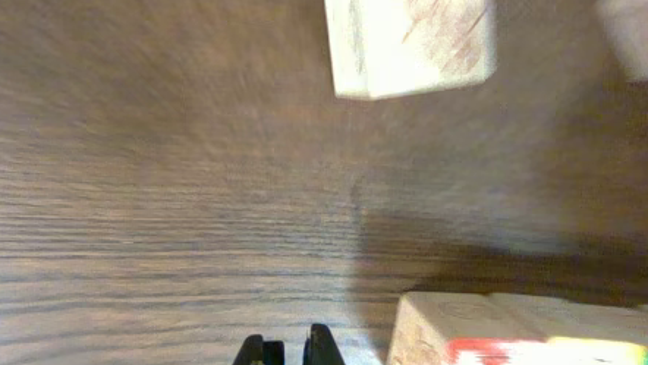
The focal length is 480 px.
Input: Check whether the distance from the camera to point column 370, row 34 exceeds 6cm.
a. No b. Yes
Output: b.
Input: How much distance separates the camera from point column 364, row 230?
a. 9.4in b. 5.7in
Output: b.
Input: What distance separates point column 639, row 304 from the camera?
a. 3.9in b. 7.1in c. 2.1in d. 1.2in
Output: b.
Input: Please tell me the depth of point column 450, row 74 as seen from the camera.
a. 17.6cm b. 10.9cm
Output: b.
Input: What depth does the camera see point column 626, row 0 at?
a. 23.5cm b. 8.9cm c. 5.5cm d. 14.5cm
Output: d.
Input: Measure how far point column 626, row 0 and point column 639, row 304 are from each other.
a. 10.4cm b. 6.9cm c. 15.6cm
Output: a.
